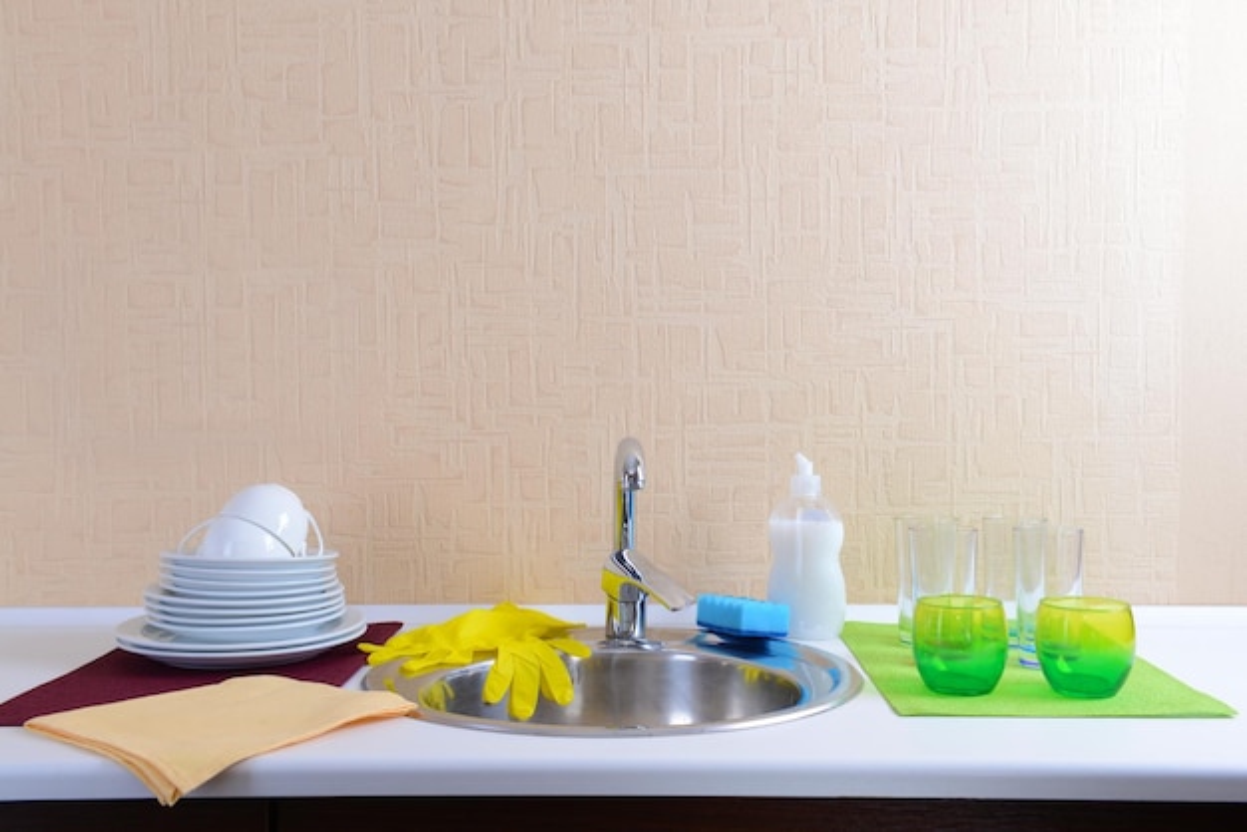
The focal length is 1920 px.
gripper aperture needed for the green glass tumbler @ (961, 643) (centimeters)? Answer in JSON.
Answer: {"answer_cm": 8.3}
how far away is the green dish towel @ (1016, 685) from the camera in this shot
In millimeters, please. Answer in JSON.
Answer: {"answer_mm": 1759}
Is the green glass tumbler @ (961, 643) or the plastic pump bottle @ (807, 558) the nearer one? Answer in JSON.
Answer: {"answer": "green glass tumbler"}
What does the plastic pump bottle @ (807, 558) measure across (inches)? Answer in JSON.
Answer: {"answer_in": 2.7}
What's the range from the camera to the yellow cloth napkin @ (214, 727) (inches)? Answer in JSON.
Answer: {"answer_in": 61.7}
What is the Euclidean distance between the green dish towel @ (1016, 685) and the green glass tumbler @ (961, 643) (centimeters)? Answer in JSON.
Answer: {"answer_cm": 9.7}
